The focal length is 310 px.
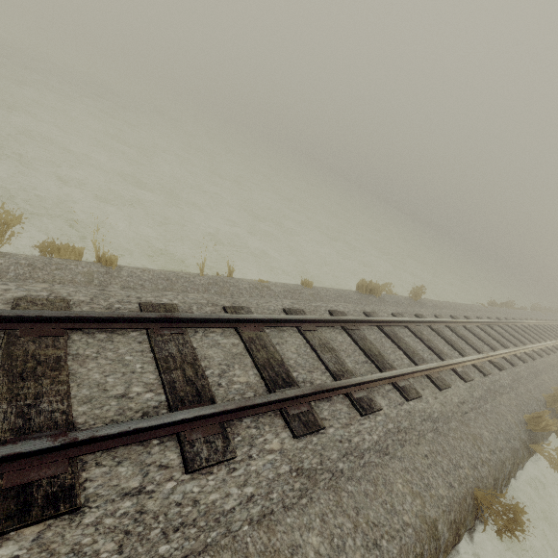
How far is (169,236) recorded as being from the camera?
9615 mm

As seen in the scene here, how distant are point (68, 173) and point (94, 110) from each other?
10741mm

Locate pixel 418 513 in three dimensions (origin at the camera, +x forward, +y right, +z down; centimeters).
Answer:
(398, 178, 299)

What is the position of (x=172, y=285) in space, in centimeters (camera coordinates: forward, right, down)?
(561, -194, 11)

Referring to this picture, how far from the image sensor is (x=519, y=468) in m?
6.78

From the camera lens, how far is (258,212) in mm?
16733

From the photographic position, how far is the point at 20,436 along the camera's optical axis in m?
2.55

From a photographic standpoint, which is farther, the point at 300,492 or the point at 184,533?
the point at 300,492

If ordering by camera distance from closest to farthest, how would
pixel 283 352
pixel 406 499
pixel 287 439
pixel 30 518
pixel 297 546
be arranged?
pixel 30 518 → pixel 297 546 → pixel 287 439 → pixel 406 499 → pixel 283 352

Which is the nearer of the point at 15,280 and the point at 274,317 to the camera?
the point at 15,280

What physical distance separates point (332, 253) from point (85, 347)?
14126 mm

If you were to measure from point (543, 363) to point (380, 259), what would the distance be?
10.3 m

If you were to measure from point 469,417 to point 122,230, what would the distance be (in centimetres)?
957

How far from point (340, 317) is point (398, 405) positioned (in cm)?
208

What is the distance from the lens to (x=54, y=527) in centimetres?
226

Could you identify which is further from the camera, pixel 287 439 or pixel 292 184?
pixel 292 184

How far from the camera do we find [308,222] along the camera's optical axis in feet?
65.9

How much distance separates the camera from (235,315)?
5.05 m

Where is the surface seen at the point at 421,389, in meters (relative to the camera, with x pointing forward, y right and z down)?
(6.29, 2.90, 2.23)

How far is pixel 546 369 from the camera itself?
39.7 feet

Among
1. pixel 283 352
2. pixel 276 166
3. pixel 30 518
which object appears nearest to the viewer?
pixel 30 518
